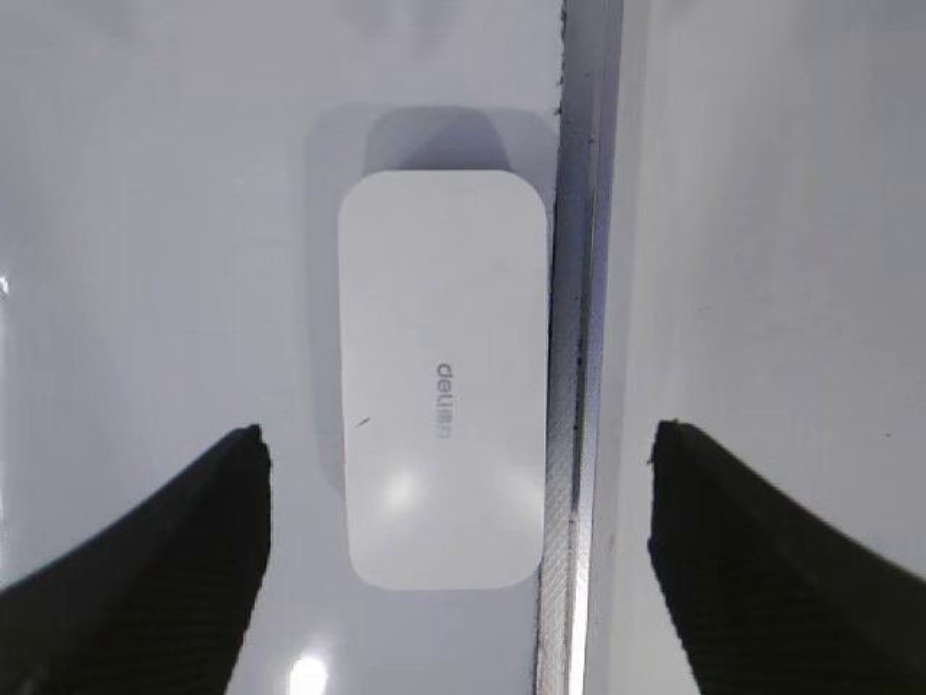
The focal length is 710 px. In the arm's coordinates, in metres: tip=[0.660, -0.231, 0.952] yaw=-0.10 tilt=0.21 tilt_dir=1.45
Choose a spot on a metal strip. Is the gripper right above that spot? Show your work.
Metal strip: pixel (589, 20)
Going straight down, the gripper lands at: (451, 331)
Offset right in the image ≈ 0.044 m
Offset up in the image ≈ 0.094 m
Image right, in the arm's axes = (cos(yaw), sin(yaw)) = (cos(-0.10), sin(-0.10)) = (0.995, -0.100)
Image up, in the arm's axes = (-sin(yaw), cos(yaw)) = (0.100, 0.995)
Move = offset right * image right + offset up * image up = 0.044 * (0.995, -0.100) + 0.094 * (0.100, 0.995) = (0.053, 0.089) m
Target = tip + move = (0.660, -0.231) + (0.053, 0.089) = (0.713, -0.142) m
Length of the move = sqrt(0.053^2 + 0.089^2) = 0.104 m
Lined up (within 0.02 m)? 0.104 >= 0.02, so no
